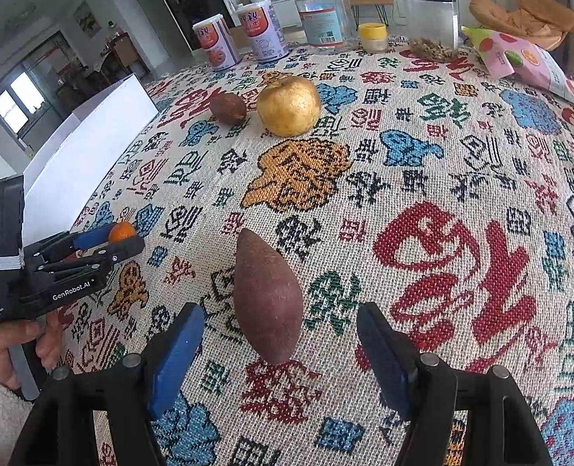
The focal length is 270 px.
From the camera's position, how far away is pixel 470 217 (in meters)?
0.156

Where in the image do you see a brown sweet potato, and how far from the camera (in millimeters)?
(267, 295), 130 millimeters

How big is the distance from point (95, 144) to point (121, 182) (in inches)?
3.93

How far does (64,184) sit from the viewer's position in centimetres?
29.3

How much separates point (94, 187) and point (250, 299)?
37.5cm

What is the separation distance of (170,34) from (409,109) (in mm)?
4543

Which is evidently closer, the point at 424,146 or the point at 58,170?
the point at 424,146

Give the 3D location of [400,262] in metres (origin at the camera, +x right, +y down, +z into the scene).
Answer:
(0.072, 0.018, 0.156)

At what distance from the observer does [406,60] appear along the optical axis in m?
0.304

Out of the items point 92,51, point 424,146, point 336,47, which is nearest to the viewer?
point 424,146

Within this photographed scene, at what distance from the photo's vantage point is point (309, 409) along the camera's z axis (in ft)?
0.403

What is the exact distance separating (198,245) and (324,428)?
16.6 centimetres

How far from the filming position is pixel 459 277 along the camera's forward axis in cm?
13.8

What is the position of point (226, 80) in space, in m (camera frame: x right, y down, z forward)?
(-0.108, -0.278, 0.417)

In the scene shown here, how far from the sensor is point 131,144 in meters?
0.392

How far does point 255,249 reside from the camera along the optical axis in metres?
0.151

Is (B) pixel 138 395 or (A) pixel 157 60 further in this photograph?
(A) pixel 157 60

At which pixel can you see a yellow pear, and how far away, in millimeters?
[288,105], 220 millimeters

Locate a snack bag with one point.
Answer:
(525,59)

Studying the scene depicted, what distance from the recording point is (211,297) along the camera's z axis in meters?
0.180
